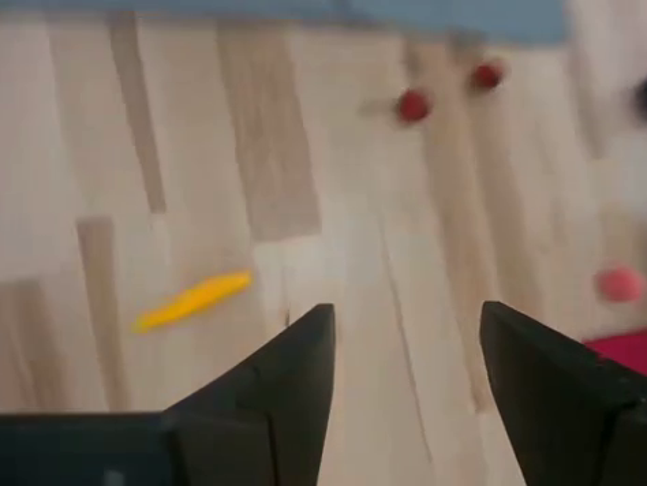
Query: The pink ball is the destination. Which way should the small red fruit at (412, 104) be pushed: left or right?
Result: right
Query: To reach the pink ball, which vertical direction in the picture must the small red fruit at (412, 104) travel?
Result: down
